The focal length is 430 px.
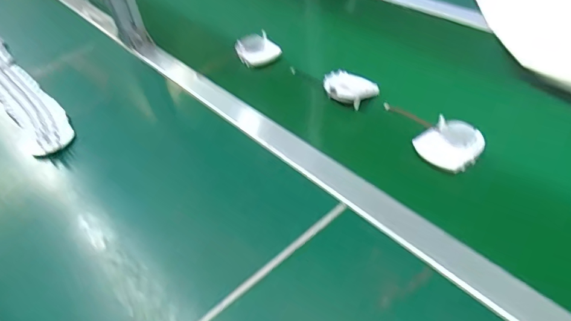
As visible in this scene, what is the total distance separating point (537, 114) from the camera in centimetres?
65.9

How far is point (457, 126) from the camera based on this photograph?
52.5 centimetres

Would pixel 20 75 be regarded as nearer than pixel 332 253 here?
No

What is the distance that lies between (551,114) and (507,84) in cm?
7.8

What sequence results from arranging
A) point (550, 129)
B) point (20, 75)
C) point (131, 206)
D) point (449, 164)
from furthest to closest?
point (20, 75)
point (550, 129)
point (131, 206)
point (449, 164)

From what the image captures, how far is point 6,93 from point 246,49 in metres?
0.412

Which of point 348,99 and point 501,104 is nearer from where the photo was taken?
point 348,99

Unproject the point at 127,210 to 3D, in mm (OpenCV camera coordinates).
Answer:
(-211, 67, 572)

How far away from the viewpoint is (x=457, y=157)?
1.650 ft

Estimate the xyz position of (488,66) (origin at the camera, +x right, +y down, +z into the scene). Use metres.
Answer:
(0.333, -0.154, 0.703)

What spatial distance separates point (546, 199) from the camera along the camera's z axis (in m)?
0.682

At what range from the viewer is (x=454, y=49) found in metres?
0.765

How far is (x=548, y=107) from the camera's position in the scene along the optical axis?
64.7 cm

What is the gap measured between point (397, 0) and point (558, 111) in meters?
0.369

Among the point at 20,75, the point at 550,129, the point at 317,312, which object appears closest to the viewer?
the point at 317,312

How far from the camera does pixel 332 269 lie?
40.6 cm

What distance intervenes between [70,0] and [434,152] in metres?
0.981

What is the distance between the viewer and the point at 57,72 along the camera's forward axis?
0.789 m

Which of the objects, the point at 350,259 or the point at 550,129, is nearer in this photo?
the point at 350,259

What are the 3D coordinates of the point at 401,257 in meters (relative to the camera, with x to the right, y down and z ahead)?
(0.112, 0.094, 0.413)

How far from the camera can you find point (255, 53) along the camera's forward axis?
2.369ft

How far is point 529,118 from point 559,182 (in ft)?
0.366

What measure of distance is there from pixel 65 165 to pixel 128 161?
0.087m
